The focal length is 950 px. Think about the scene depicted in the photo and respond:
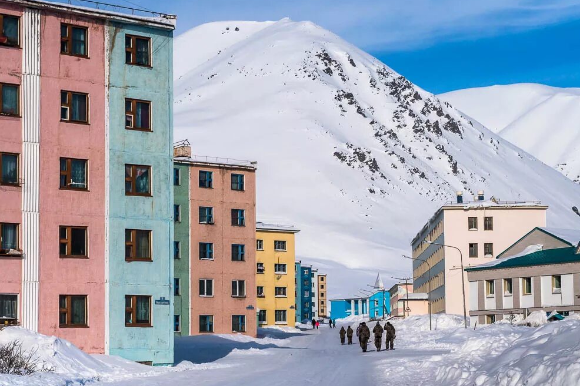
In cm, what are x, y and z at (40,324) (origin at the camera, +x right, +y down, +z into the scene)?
(-1053, 554, 4033)

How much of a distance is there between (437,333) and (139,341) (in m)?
39.5

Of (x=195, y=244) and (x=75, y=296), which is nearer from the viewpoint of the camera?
(x=75, y=296)

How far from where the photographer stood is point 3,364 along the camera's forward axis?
2882 centimetres

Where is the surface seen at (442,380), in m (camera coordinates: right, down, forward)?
(4.40, 5.41, 27.55)

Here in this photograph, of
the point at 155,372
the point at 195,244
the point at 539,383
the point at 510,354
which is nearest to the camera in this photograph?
the point at 539,383

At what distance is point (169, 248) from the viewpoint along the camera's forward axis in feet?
147

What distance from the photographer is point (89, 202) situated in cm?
4240

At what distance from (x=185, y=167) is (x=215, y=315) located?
488 inches

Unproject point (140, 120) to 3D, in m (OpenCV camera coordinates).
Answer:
(-6.98, -3.41, 44.61)

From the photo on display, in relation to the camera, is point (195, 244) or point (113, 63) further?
point (195, 244)

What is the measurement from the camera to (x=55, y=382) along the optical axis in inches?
1099

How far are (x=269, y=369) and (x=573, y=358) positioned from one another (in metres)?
21.7

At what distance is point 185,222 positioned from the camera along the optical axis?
254 ft

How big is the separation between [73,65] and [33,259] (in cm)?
890

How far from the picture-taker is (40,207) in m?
41.0

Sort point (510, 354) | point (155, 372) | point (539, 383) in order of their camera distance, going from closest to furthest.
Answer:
point (539, 383) < point (510, 354) < point (155, 372)

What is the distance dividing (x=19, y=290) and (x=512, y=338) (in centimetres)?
2074

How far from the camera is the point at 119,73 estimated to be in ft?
145

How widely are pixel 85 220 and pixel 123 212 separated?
1.86m

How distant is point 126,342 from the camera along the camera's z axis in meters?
42.8

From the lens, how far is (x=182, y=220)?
254 feet
